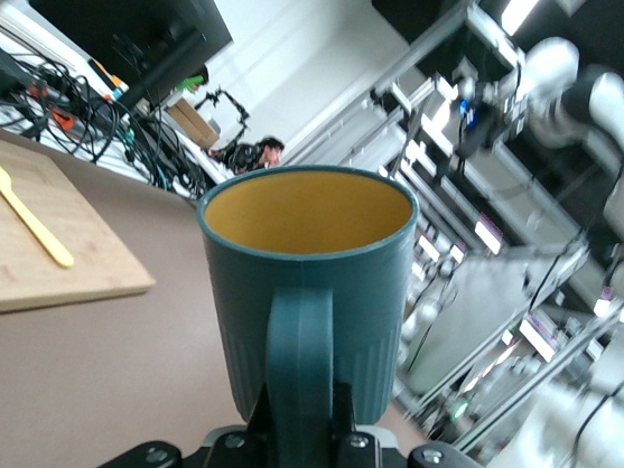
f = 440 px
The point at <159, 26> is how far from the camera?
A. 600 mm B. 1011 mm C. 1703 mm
B

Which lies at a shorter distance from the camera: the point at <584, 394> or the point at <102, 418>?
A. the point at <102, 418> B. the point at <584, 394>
A

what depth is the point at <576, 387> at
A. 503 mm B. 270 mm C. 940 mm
C

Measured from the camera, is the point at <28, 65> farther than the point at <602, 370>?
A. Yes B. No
B

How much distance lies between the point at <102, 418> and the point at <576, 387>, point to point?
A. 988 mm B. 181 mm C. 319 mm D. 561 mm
A

